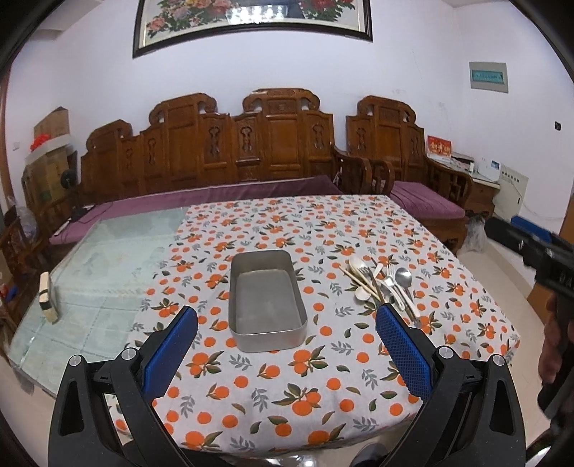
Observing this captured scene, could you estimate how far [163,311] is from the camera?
15.26 inches

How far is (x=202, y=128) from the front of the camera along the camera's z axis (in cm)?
128.4

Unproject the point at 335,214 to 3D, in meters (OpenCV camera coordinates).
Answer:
(0.166, -0.103, 0.738)

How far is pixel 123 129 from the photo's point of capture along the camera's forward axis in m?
1.182

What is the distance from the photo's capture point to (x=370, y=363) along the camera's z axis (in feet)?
0.983

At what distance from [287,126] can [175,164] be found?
2.674ft

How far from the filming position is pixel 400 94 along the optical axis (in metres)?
1.269

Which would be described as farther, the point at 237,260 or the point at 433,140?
the point at 433,140

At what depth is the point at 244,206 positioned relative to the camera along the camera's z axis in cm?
81.1

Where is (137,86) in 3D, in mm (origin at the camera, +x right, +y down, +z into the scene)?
(-1126, -1194, 1053)

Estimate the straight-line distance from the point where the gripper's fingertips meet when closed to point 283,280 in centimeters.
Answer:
34.3

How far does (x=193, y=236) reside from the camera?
0.632 meters

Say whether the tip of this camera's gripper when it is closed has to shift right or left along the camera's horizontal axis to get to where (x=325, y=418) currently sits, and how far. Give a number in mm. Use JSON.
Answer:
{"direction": "right", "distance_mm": 53}

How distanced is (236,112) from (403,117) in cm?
126.0

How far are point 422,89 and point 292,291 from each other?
1943 mm

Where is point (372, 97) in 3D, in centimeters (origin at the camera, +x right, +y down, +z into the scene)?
(63.7, -108.8, 127.3)

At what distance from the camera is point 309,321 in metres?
0.380

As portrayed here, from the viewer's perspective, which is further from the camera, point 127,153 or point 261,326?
point 127,153

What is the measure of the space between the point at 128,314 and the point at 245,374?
299 millimetres

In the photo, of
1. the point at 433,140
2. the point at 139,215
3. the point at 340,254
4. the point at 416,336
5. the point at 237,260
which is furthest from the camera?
the point at 433,140

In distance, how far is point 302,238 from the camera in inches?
24.12

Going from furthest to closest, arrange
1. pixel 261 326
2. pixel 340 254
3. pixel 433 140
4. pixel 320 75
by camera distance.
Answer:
pixel 433 140 > pixel 320 75 > pixel 340 254 > pixel 261 326

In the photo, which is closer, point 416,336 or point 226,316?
point 416,336

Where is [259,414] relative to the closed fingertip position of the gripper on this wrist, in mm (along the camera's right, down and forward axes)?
(-37, 199, 107)

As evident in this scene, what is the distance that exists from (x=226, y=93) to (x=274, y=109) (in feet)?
1.201

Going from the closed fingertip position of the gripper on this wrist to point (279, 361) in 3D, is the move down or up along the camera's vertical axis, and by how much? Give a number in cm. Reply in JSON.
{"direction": "down", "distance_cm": 14.8}

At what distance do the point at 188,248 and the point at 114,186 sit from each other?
1391mm
